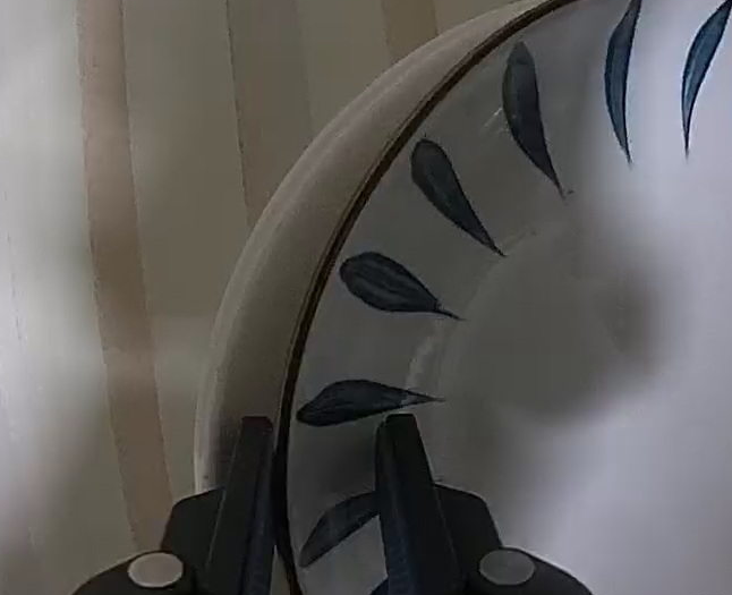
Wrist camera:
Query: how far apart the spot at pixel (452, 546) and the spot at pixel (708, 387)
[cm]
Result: Somewhere around 10 cm.
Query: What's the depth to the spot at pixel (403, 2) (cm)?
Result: 17 cm.
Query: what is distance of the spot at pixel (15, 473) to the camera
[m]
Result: Around 0.16 m.
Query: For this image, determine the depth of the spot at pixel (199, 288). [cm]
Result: Looks like 17 cm.
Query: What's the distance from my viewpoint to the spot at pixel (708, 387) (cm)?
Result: The spot at pixel (708, 387) sits about 16 cm away.
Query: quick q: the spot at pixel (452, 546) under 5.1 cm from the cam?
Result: nope
